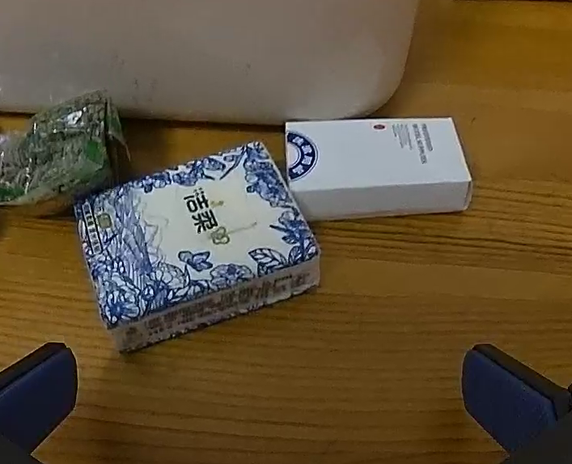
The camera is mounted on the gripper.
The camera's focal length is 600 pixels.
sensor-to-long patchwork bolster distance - No long patchwork bolster in this image
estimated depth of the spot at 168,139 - 22.1 centimeters
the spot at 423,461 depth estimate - 15.4 centimeters
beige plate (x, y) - Not visible
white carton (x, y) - 377,167
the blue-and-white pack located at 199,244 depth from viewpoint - 16.8 centimeters
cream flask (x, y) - Cream flask not visible
